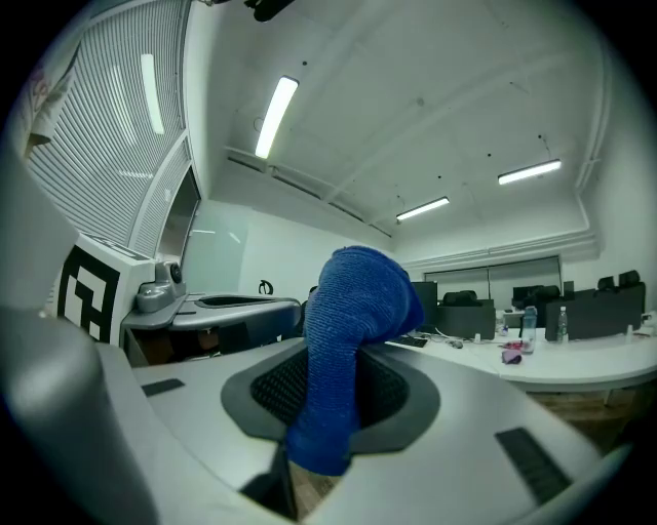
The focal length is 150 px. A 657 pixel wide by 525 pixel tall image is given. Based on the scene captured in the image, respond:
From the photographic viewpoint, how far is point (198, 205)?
2.112 meters

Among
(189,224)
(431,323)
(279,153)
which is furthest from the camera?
(279,153)

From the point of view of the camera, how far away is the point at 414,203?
355.1 centimetres

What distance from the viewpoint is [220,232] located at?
2321mm

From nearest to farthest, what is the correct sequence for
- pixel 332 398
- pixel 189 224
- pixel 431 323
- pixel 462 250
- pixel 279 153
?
pixel 332 398
pixel 431 323
pixel 189 224
pixel 279 153
pixel 462 250

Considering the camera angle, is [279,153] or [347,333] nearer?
[347,333]

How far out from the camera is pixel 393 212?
153.51 inches

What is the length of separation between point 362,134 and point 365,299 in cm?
290.9

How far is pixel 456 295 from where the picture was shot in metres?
1.677

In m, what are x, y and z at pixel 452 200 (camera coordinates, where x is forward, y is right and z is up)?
(2.976, 2.847, 1.466)

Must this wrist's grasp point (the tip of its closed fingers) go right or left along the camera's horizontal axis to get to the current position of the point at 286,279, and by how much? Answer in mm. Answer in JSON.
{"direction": "left", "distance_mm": 843}

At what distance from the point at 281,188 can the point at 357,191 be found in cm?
176.6

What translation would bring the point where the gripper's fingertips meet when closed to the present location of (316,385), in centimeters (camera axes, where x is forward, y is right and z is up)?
(-2.3, -0.3, -2.6)

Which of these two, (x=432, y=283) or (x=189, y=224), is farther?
(x=189, y=224)

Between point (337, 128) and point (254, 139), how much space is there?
61.99 inches

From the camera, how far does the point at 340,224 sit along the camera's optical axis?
391.3cm

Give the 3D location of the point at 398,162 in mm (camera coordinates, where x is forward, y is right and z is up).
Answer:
(2456, 1245, 1861)

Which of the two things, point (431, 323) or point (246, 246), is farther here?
point (246, 246)

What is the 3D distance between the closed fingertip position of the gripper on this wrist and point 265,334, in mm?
48

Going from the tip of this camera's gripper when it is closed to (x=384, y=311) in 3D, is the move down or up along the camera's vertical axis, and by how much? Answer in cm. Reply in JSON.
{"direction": "up", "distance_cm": 2.1}

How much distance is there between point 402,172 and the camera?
2.671 m

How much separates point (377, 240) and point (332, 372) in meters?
4.772

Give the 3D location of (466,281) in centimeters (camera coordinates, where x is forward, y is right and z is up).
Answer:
(297.3, 319.3, -45.7)

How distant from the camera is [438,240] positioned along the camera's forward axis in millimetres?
3521

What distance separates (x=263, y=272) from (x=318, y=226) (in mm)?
1630

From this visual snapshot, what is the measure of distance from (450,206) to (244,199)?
4.709 metres

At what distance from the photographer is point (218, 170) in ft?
7.702
